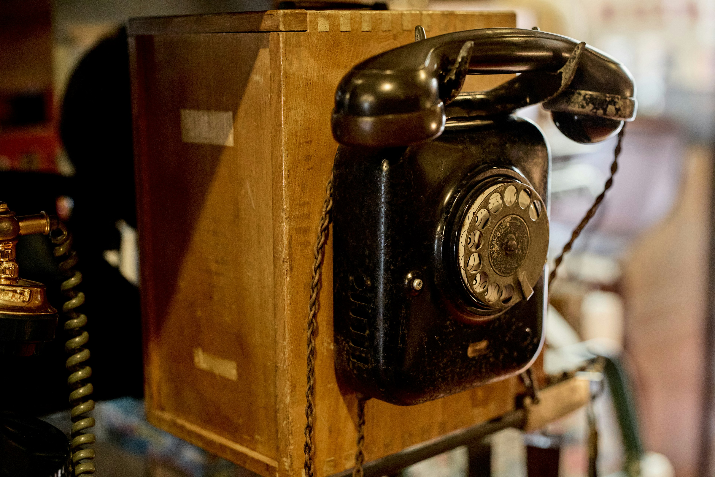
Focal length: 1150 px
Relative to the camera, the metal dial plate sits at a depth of 74.5 cm.
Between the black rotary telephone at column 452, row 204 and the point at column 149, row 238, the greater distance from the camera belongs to the point at column 149, row 238.
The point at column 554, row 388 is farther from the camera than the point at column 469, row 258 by 24.3 cm.
